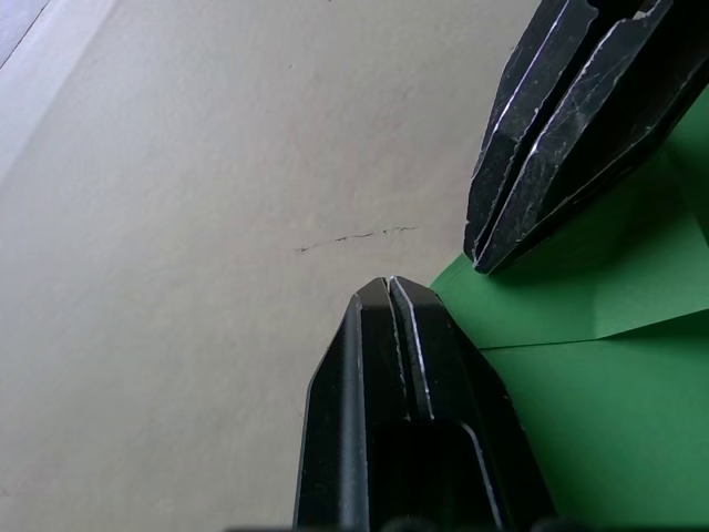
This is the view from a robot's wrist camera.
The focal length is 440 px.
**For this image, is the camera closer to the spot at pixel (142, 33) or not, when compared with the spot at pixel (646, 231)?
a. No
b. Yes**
a

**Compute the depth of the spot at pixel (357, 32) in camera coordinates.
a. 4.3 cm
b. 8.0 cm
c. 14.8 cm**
c

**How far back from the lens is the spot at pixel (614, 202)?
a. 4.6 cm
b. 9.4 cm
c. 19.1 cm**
b

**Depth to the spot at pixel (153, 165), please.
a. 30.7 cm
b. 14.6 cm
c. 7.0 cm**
b

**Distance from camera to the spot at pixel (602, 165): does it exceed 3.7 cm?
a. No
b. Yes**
b

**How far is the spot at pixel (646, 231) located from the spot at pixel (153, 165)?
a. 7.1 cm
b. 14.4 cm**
b

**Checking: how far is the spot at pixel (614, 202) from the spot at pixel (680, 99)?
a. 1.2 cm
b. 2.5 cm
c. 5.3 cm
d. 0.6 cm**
b

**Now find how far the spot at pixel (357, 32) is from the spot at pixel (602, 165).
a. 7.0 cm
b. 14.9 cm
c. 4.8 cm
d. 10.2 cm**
d

